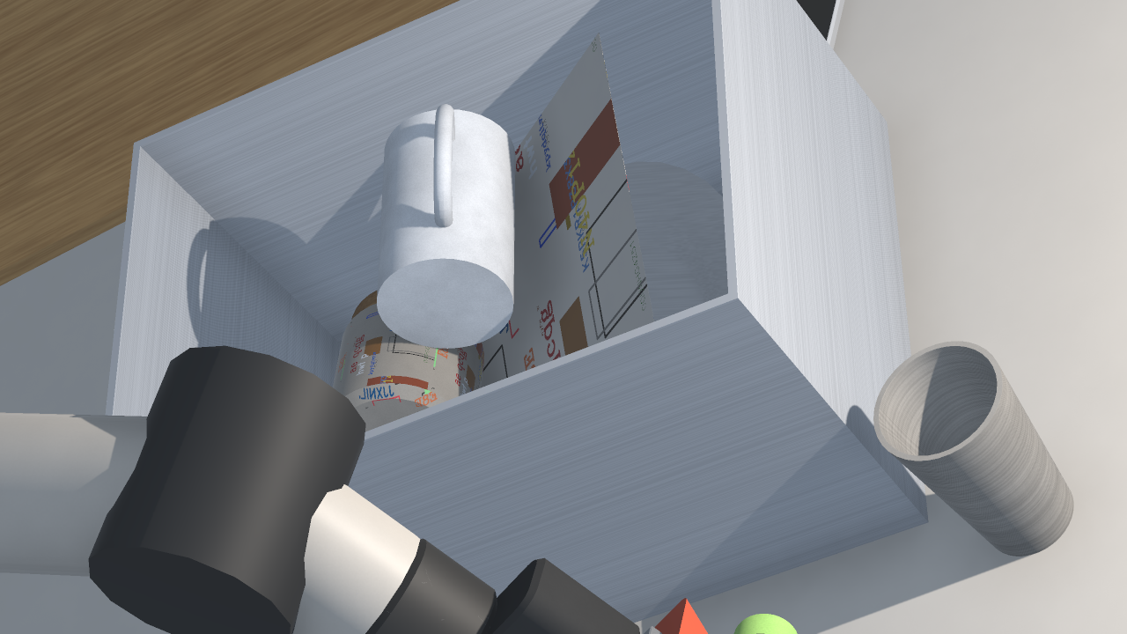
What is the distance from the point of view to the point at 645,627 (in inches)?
71.06

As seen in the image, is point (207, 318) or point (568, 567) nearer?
point (568, 567)

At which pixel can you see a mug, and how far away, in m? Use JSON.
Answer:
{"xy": [447, 229], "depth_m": 1.766}

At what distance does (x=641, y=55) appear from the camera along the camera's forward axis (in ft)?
6.173

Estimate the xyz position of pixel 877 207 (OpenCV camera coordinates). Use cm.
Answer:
(18.2, -6.4, 185.7)

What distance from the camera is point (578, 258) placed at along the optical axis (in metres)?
1.775

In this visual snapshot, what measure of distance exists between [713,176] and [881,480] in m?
0.315

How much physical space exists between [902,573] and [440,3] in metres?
1.790

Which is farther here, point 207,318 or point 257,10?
point 257,10

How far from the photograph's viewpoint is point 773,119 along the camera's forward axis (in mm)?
1743

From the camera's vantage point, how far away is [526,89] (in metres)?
1.902

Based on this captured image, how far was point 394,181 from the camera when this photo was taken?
1808mm

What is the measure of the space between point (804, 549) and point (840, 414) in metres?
0.117

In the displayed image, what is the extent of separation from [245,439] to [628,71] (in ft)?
2.318

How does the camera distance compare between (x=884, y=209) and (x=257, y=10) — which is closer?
(x=884, y=209)

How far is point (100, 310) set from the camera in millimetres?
2238

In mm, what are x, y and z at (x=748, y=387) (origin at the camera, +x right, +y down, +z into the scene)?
(96, 37, 1650)

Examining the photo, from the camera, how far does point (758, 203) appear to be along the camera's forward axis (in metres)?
1.672
